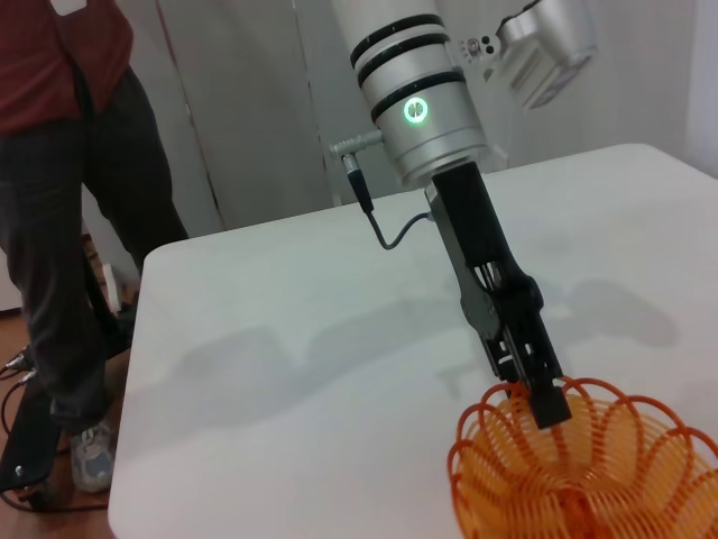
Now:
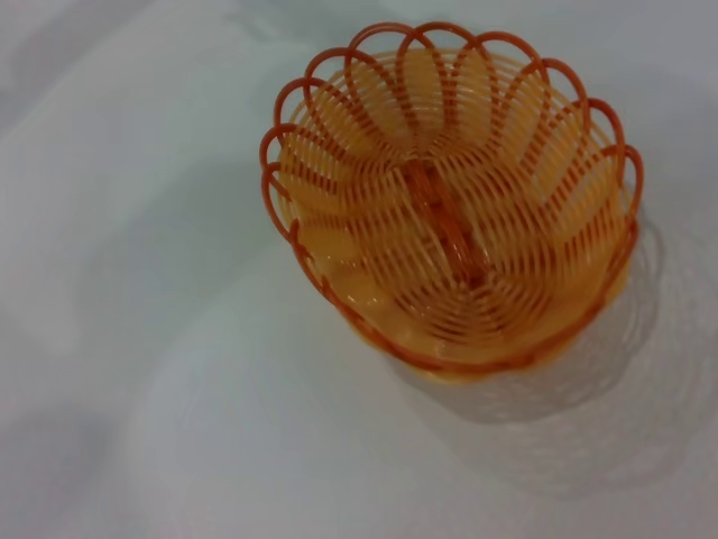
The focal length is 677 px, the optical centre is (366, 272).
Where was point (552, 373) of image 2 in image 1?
out of view
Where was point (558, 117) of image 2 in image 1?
[700, 478]
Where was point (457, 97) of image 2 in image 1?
[605, 439]
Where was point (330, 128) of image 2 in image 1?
[495, 446]
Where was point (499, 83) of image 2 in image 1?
[645, 437]
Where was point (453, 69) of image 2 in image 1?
[604, 417]
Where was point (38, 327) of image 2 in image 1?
out of view
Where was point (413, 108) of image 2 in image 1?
[564, 441]
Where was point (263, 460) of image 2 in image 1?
out of view
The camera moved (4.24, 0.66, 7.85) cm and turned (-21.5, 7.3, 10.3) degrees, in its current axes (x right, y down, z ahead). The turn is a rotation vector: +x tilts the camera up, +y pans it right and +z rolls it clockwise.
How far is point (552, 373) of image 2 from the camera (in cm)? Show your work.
Same point in image 1: out of view, so can't triangulate
Estimated depth ≈ 27.1 cm
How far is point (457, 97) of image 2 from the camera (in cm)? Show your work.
Same point in image 1: (605, 439)
Lens distortion: small
Without the rotation = (605, 439) rotated by (21.5, -7.3, -10.3) degrees = (512, 145)
Parallax in x = 512 - 457 = 55 px
Pixels from centre = 512 - 366 = 146 px
Depth = (focal length × move right - pixels from centre × move ahead) / parallax = (677 × 4.24 - 146 × 7.85) / 55 = (2870.48 - 1146.1) / 55 = 1724.38 / 55 = 31.4 cm
